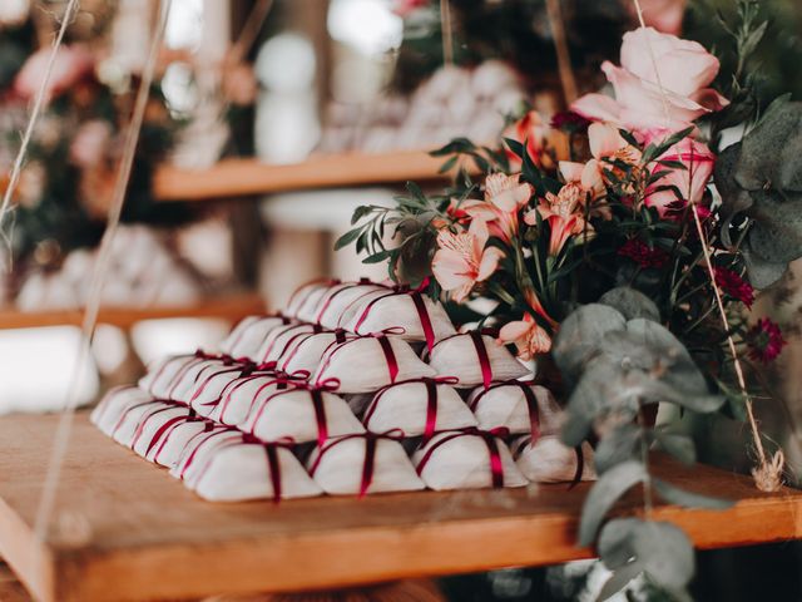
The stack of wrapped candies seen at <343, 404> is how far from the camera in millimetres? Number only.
862
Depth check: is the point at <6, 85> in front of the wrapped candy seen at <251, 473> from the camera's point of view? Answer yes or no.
no
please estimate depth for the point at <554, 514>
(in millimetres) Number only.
818
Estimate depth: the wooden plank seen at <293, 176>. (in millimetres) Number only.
1707
